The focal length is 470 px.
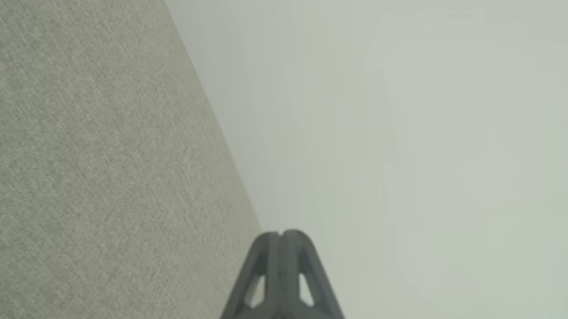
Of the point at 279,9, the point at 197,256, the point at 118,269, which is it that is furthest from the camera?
the point at 279,9

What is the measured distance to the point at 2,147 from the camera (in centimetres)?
18.7

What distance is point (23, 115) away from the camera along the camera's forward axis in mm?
201

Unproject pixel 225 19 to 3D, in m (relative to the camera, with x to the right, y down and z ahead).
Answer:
(-0.071, -0.172, 0.600)

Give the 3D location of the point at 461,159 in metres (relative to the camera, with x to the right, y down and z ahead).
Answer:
(0.256, 0.000, 0.668)

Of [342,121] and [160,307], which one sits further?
[342,121]

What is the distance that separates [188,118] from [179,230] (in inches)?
3.98

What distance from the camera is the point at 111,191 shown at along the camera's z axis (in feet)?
0.806

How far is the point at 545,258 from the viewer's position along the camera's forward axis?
74.9 cm

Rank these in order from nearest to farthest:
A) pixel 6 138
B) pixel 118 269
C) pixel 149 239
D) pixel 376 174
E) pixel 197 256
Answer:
pixel 6 138 → pixel 118 269 → pixel 149 239 → pixel 197 256 → pixel 376 174

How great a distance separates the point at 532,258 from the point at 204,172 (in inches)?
24.77

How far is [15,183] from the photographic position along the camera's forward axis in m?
0.188

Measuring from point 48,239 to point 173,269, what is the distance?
0.326 ft

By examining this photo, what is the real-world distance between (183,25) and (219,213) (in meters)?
0.319

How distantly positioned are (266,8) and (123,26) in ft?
1.022

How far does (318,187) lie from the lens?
71.4 cm

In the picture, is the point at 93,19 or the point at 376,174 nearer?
the point at 93,19

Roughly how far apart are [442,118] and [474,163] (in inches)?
3.59

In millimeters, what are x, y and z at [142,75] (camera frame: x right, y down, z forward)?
(-91, -54, 312)

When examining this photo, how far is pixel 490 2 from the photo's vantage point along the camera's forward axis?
1.836 ft

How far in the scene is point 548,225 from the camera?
714 mm

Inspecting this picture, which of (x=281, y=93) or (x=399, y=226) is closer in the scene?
(x=281, y=93)

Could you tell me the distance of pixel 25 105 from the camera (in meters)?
0.204
